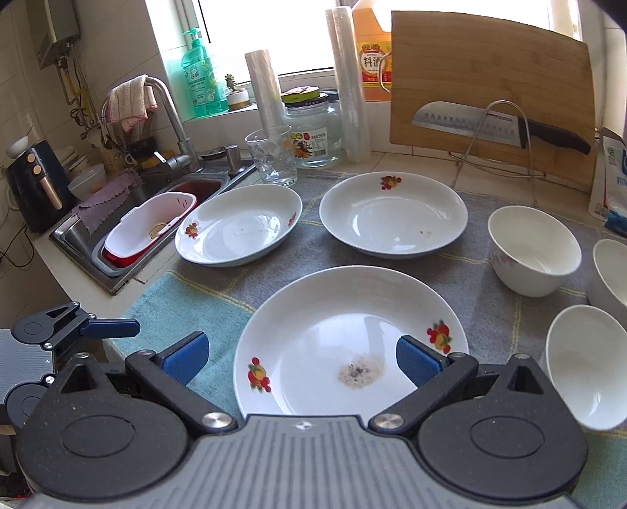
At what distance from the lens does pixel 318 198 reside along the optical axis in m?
0.42

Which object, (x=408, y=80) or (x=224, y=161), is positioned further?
(x=224, y=161)

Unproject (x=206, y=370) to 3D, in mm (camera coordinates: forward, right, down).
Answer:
(243, -88, 92)

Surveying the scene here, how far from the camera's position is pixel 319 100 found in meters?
0.44

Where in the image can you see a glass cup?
(272, 160)

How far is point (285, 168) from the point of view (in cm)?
45.1

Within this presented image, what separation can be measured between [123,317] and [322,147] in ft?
1.37

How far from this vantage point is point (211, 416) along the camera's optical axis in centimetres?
5.7

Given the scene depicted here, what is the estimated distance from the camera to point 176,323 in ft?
0.97

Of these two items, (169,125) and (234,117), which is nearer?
(234,117)

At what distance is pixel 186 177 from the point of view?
0.65 meters

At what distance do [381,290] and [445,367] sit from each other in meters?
0.17

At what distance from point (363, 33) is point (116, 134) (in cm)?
93.1

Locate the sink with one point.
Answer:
[87, 255]

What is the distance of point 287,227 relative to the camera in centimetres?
37.1

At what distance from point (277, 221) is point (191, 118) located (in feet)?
1.96

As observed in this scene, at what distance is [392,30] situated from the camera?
338 millimetres

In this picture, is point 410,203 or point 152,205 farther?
point 152,205

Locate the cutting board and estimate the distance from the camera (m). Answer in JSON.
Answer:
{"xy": [490, 86], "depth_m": 0.300}

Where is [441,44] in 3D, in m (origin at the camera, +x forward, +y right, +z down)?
(0.311, 0.212, -0.345)
